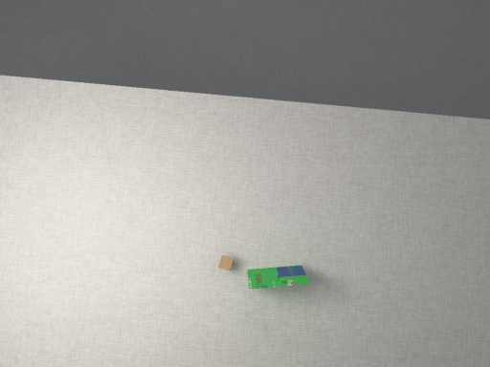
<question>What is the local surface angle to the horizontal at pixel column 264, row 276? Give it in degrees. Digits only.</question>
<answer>68</answer>
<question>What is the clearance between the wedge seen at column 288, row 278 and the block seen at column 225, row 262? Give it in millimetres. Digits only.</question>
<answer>34</answer>
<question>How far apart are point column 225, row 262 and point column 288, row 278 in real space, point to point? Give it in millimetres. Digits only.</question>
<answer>138</answer>
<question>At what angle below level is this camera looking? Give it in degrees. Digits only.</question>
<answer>78</answer>
